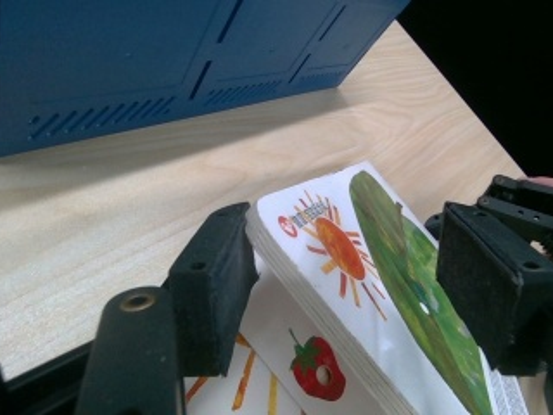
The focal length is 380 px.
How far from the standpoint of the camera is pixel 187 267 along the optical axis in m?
0.072

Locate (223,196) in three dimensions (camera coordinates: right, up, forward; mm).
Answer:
(-26, 6, 192)

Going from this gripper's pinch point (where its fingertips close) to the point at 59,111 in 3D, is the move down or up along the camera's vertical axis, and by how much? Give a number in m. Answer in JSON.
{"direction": "up", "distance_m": 0.042}

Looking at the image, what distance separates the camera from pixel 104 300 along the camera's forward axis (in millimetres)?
138

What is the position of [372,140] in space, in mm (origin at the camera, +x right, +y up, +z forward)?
(79, 55, 302)

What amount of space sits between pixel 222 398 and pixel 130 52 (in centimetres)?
13.0

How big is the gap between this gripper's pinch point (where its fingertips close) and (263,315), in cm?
5.3

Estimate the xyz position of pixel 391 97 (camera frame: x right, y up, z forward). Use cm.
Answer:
(11.7, 11.2, 37.2)

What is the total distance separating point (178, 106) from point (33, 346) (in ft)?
0.384

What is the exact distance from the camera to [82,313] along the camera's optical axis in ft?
0.434

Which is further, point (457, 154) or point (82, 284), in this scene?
point (457, 154)

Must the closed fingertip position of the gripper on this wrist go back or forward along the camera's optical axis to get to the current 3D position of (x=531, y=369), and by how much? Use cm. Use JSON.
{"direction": "back", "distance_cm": 4.1}

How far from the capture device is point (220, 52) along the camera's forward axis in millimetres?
171

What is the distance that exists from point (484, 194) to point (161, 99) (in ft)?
0.719

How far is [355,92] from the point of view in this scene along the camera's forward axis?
1.091 feet

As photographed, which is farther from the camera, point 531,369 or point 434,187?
point 434,187

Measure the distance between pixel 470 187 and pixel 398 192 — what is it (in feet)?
0.423

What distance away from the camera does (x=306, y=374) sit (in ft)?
0.483

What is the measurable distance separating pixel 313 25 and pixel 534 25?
0.535 metres

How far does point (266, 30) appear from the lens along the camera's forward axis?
0.176 m

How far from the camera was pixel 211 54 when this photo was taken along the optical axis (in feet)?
0.551

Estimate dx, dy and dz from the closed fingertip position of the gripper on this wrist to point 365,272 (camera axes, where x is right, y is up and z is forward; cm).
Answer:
(0.9, -1.5, 1.0)

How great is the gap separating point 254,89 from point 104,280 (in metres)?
0.135

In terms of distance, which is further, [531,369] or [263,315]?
[263,315]

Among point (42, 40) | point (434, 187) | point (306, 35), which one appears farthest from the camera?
point (434, 187)

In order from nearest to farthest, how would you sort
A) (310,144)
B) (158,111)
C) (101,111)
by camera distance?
1. (101,111)
2. (158,111)
3. (310,144)

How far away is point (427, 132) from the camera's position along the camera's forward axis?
374mm
